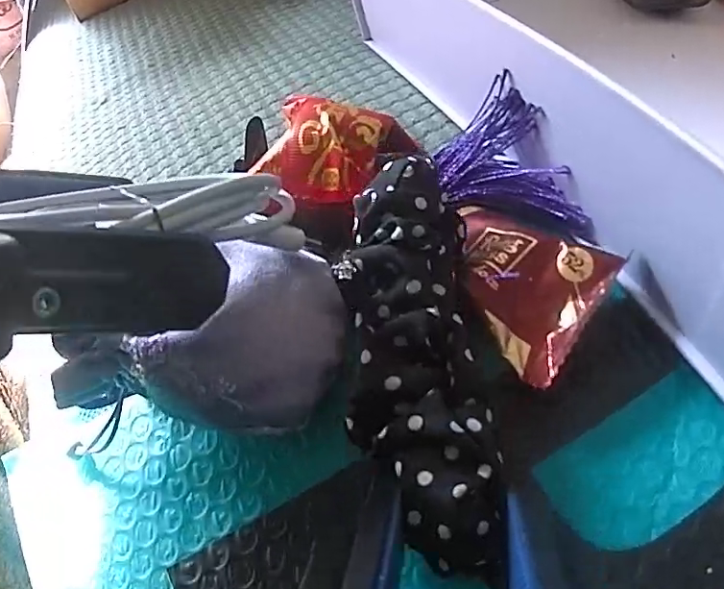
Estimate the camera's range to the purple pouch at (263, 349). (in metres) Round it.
It's about 0.13 m away.
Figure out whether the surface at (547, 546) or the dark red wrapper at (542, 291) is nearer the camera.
The surface at (547, 546), I think.
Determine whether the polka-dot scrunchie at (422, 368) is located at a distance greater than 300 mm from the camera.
No.
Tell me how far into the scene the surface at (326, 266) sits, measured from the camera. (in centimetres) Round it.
Close to 14 cm.
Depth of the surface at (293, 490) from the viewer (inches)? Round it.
I'd say 5 in.
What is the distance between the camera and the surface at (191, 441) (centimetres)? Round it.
The camera is 15 cm from the surface at (191, 441).
